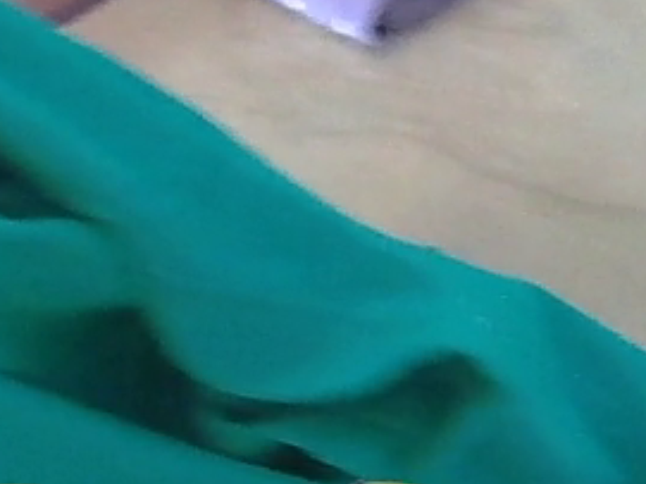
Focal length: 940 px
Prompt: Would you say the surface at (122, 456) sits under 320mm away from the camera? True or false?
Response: true

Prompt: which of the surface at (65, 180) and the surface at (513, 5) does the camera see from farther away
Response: the surface at (513, 5)

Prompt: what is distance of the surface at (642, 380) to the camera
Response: around 371mm

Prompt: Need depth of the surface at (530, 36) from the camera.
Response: around 587mm

